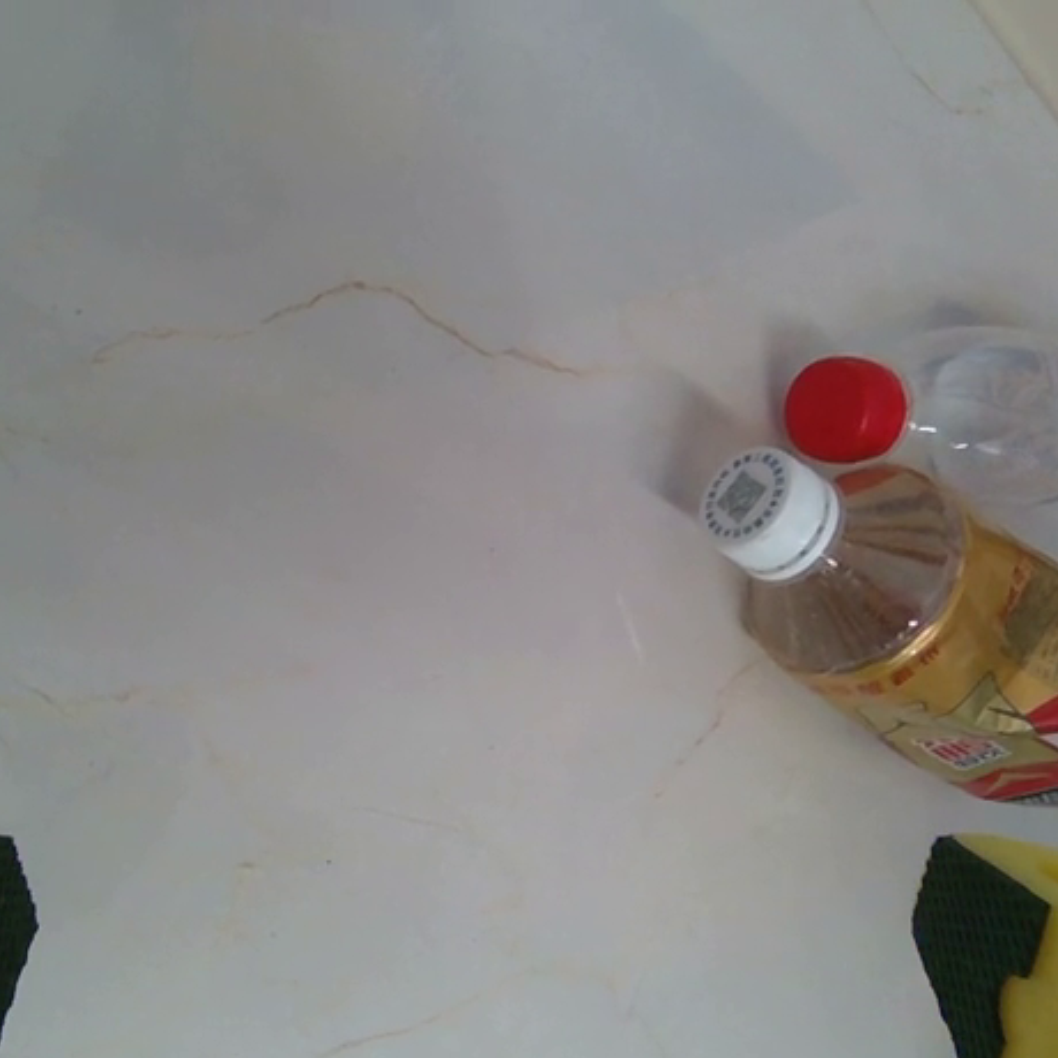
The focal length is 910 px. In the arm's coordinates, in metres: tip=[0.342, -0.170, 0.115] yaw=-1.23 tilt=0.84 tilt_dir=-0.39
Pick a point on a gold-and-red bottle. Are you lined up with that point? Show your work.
Gold-and-red bottle: at (946, 663)
Going straight down, the gripper lands at: (161, 790)
Error right in the image: about 0.185 m
Error up in the image: about 0.021 m
Image right, in the arm's axes = (cos(yaw), sin(yaw)) = (cos(-1.23), sin(-1.23)) = (0.334, -0.942)
Image up, in the arm's axes = (-sin(yaw), cos(yaw)) = (0.942, 0.334)
Move = error right * image right + error up * image up = 0.185 * (0.334, -0.942) + 0.021 * (0.942, 0.334) = (0.082, -0.167) m
New position = tip + move = (0.342, -0.170) + (0.082, -0.167) = (0.424, -0.337) m
Distance to move = sqrt(0.082^2 + (-0.167)^2) = 0.186 m
Lined up (within 0.02 m)? 0.186 >= 0.02, so no
